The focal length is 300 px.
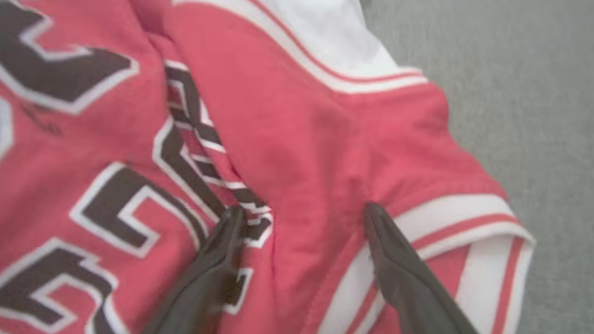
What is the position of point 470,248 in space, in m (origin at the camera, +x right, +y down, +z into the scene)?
(0.059, 0.028, 0.097)

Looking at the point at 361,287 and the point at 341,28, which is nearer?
the point at 361,287

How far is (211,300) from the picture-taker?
7.2cm

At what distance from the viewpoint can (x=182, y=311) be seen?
64 millimetres

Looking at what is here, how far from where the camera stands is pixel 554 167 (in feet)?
0.395

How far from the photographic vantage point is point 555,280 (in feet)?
0.323

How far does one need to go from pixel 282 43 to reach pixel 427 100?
6.5 cm

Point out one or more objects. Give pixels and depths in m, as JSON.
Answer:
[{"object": "garment", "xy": [309, 137], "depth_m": 0.102}]

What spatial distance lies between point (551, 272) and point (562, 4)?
0.589ft

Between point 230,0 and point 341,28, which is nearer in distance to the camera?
point 230,0

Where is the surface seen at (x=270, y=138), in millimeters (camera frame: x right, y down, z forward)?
(-9, -10, 101)

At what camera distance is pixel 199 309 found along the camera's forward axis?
6.6 centimetres

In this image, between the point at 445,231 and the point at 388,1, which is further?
the point at 388,1

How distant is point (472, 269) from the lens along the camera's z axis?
95 mm

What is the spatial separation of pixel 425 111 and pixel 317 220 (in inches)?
2.62

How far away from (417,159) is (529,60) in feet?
0.325

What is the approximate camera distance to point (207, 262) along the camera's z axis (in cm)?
7.7

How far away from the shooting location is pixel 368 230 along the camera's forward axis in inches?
3.80
